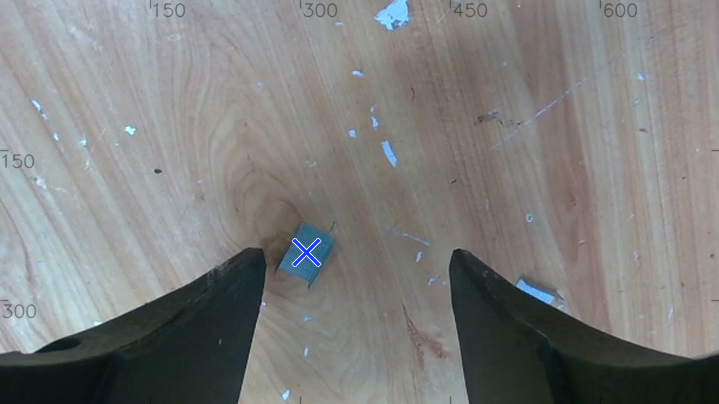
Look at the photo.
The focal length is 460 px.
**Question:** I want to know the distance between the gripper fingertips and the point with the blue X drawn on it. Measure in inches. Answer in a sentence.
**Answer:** The distance from the fingertips to the point with the blue X drawn on it is 0.7 inches.

